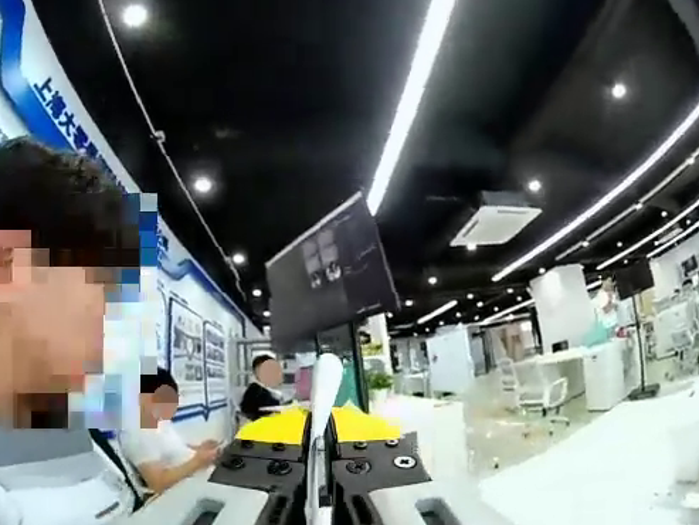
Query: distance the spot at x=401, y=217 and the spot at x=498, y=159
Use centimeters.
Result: roughly 136.1 cm
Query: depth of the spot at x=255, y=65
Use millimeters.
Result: roughly 1633 mm
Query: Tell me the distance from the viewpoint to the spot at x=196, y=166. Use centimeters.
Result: roughly 238.4 cm
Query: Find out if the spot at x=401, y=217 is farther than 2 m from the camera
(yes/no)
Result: yes
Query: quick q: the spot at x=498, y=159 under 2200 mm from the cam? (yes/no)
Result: no
